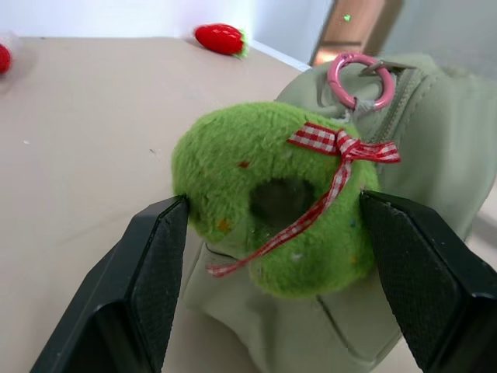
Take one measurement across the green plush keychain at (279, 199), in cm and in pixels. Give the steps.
Real span ≈ 6.5 cm
Edges: (172, 173), (360, 219)
Apparent span = √((360 − 172)² + (219 − 173)²) = 194 px
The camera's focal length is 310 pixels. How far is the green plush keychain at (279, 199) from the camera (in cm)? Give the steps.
Distance from the camera = focal length × real span / apparent span = 310 × 6.5 / 194 = 10.4 cm
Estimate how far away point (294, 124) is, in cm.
9.7
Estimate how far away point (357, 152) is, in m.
0.096
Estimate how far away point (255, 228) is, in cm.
10.7
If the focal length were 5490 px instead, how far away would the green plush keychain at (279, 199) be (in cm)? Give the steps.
Distance from the camera = focal length × real span / apparent span = 5490 × 6.5 / 194 = 183.9 cm
